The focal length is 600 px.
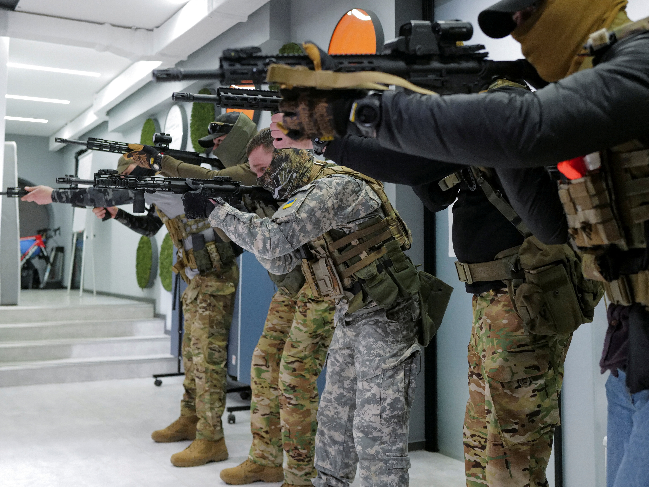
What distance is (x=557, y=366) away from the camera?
165cm

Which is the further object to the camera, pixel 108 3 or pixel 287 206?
pixel 108 3

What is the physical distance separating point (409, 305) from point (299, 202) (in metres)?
0.55

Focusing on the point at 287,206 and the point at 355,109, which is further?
the point at 287,206

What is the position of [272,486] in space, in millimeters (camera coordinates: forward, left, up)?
(2854, 247, -1158)

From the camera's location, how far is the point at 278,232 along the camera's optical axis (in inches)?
80.4

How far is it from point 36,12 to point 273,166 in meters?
4.21

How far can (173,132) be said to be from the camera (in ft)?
21.6

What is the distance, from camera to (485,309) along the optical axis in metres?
1.69

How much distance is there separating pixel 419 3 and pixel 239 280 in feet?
7.96

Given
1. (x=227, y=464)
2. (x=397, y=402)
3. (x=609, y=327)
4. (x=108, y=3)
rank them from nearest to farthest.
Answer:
(x=609, y=327) < (x=397, y=402) < (x=227, y=464) < (x=108, y=3)

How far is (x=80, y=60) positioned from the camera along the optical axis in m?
7.09

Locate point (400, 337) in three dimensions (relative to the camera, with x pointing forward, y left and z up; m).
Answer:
(2.09, -0.27, -0.33)

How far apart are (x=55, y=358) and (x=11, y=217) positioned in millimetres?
1731

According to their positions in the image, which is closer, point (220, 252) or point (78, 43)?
point (220, 252)

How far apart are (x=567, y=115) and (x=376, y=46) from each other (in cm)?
282

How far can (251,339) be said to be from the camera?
179 inches

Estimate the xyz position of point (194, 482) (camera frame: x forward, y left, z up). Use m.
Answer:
(2.91, 0.63, -1.16)

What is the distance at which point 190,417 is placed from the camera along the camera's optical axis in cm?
368

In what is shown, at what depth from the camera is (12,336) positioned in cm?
601

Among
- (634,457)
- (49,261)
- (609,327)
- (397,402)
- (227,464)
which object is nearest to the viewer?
(634,457)

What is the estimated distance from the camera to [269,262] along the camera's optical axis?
2258 millimetres

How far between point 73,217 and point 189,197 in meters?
10.0
